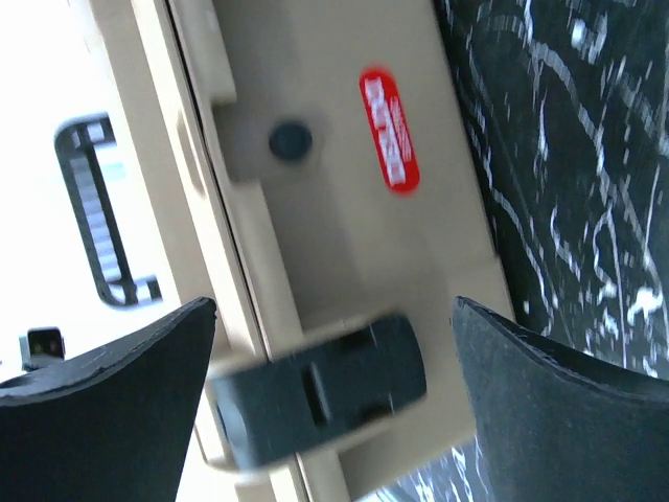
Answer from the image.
<question>Give an estimate of the overall length of the latch at pixel <284, 407>.
[A] 5 cm
[B] 11 cm
[C] 21 cm</question>
<answer>[B] 11 cm</answer>
<question>Measure the width of the latch at pixel <284, 407> from the image.
[A] 5 cm
[B] 10 cm</question>
<answer>[A] 5 cm</answer>
